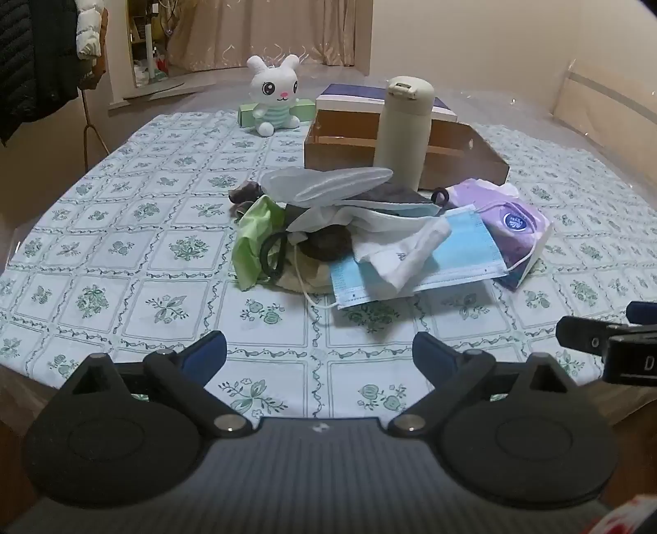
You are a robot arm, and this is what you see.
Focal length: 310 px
Query: I need to know which is nearer the camera, the point at (359, 43) or the white bunny plush located at (274, 96). Reply in plain English.
Result: Of the two, the point at (359, 43) and the white bunny plush located at (274, 96), the one nearest the camera is the white bunny plush located at (274, 96).
Query: Say how far the open cardboard box located at (463, 164) is from the point at (196, 10). Roughly is fine. Reply in plain English.
Result: In the real scene, the open cardboard box located at (463, 164) and the point at (196, 10) are separated by 2279 mm, point to point.
Query: Range to the blue face mask located at (448, 263)? Roughly is fine. Reply in plain English.
Result: The distance between the camera and the blue face mask located at (448, 263) comes out to 268 mm.
Query: What distance is the open cardboard box located at (463, 164) from the camera at? Roughly is fine. Reply in plain English.
Result: The estimated depth of the open cardboard box located at (463, 164) from the camera is 424 mm.
Query: Compute the norm of the vector from the cream flask located at (404, 132) to the green cloth located at (255, 242). Roughly is fine. Reply in plain English.
Result: In the real scene, the cream flask located at (404, 132) and the green cloth located at (255, 242) are separated by 219 mm, point to point.
Query: What's the distance from my viewpoint to the green cloth located at (255, 242)? Roughly is fine. Reply in plain English.
Result: The range from the camera to the green cloth located at (255, 242) is 274 mm.
Query: Find the distance between the purple tissue pack located at (512, 234) and the camera. Roughly is fine. Reply in plain English.
Result: The depth of the purple tissue pack located at (512, 234) is 275 mm.
Query: ok so the cream flask located at (404, 132) and the white cloth located at (404, 250), which one is further away from the camera in this shot
Reply in plain English.
Result: Of the cream flask located at (404, 132) and the white cloth located at (404, 250), the one with the larger depth is the cream flask.
